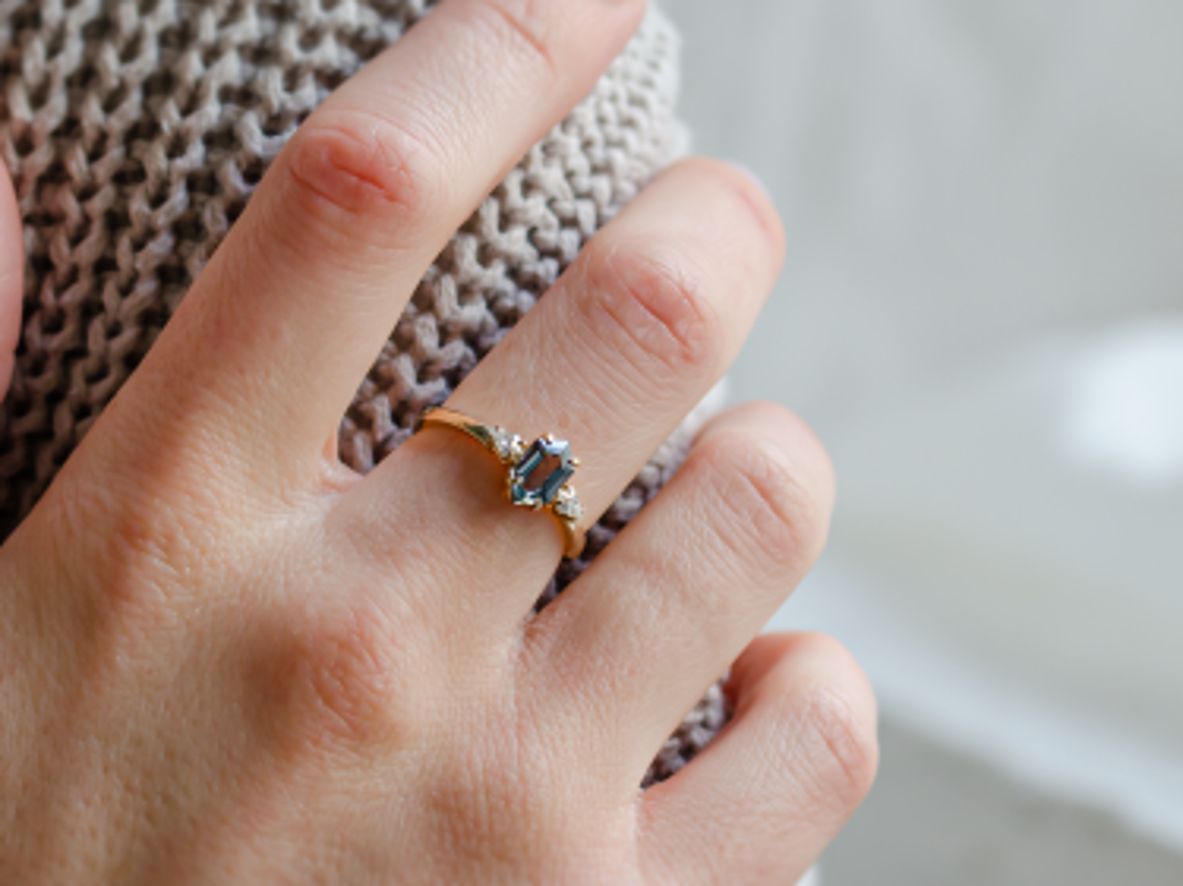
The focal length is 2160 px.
Measure the ring located at (528,471) for me, longest side. Measure in meters. Use a full sentence.
The estimate for the length of the ring located at (528,471) is 0.018 m.
How far does the ring located at (528,471) lie from the point of view of this shot (meters)? Use a full sentence.
From the viewpoint of this photo, the ring located at (528,471) is 0.204 m away.
